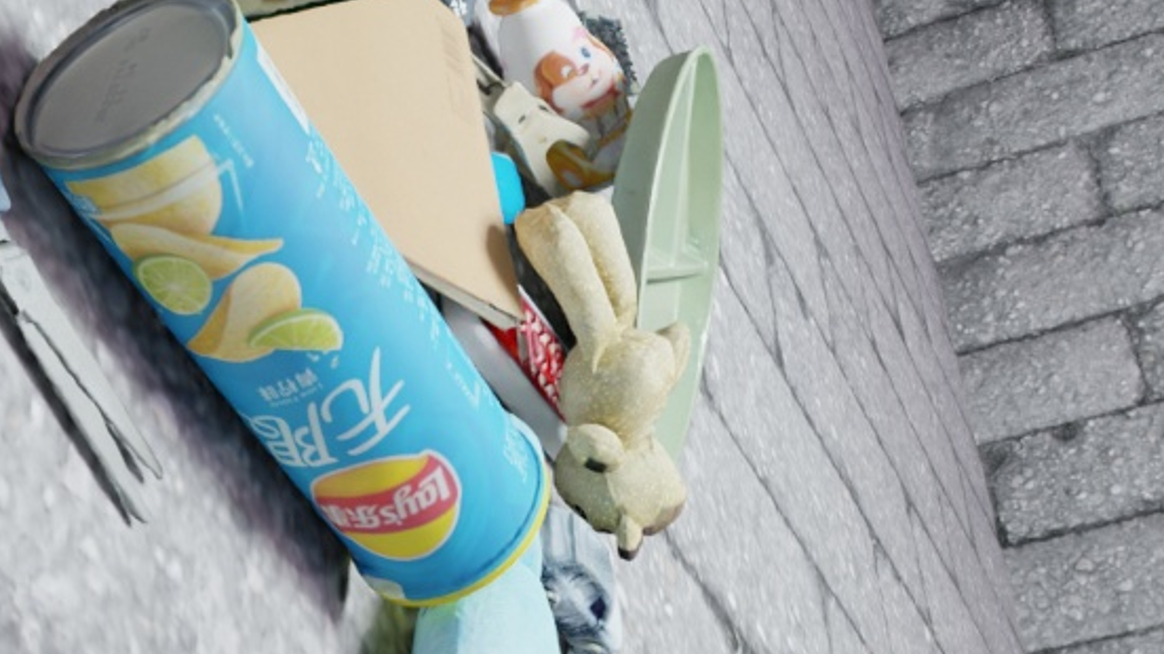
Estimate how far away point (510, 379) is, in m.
0.839
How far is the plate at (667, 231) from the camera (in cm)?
97.3
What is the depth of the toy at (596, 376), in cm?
81.6
